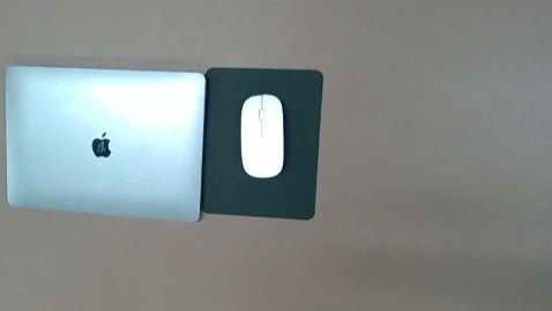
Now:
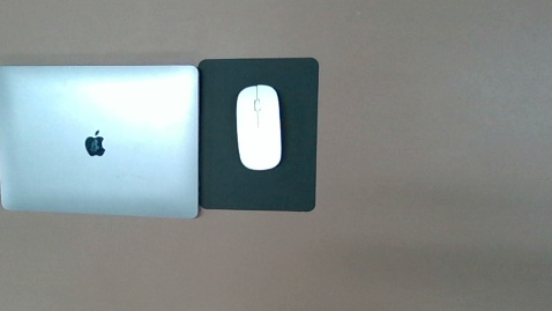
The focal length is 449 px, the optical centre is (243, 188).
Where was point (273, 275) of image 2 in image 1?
[270, 281]
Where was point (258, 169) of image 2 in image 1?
[260, 176]
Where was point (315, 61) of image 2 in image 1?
[320, 74]
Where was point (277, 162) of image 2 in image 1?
[279, 170]
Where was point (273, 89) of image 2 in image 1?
[277, 99]
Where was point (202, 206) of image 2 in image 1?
[204, 210]
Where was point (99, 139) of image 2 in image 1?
[106, 141]
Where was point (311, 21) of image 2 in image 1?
[317, 34]
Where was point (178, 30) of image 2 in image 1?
[187, 38]
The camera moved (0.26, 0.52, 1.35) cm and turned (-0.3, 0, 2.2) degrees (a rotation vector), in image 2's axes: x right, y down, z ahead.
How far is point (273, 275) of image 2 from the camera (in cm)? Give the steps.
In image 1: (270, 281)
Lens distortion: small
With the camera's turn undone = (270, 281) rotated by (0.3, 0, -2.2) degrees = (273, 277)
Disparity in y = 277 - 275 = 2 px, too small to triangulate
Depth by eye: about 64.0 cm
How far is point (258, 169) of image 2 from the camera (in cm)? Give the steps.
In image 1: (260, 176)
Lens distortion: small
With the camera's turn undone = (260, 176) rotated by (0.3, 0, -2.2) degrees = (259, 173)
Disparity in y = 173 - 169 = 4 px, too small to triangulate
Depth by eye: about 61.3 cm
